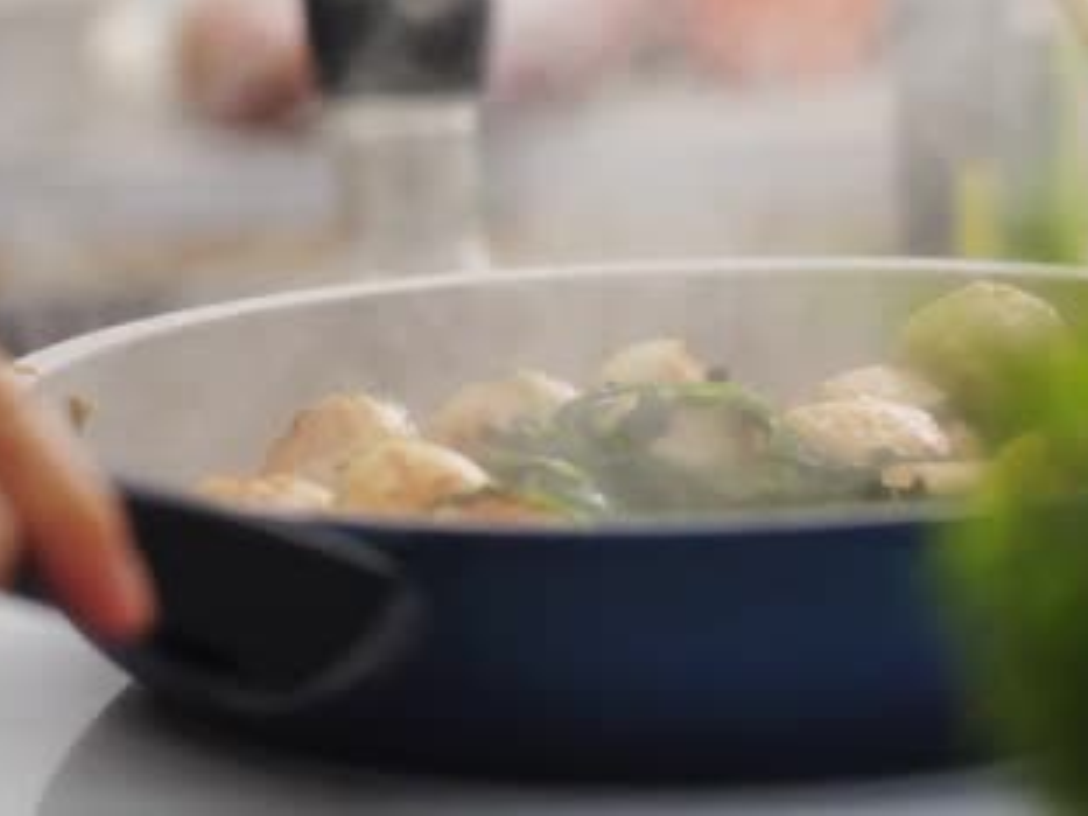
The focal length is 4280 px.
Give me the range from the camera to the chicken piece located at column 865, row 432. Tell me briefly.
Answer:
Roughly 0.939 meters.
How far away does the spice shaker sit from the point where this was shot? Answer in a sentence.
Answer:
The spice shaker sits about 1.193 meters away.
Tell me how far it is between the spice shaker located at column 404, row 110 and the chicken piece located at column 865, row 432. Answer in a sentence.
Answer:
That's roughly 0.288 meters.
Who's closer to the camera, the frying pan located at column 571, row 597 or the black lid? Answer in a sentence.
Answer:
The frying pan is closest.
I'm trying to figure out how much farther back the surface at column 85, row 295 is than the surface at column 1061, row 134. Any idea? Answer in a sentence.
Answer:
The surface at column 85, row 295 is farther by 0.623 meters.
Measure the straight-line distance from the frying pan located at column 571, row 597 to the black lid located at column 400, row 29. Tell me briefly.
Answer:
Around 0.355 meters.
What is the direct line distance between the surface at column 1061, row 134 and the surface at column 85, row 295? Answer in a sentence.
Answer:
I get 0.728 meters.
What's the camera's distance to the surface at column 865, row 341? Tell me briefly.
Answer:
1.055 meters from the camera.
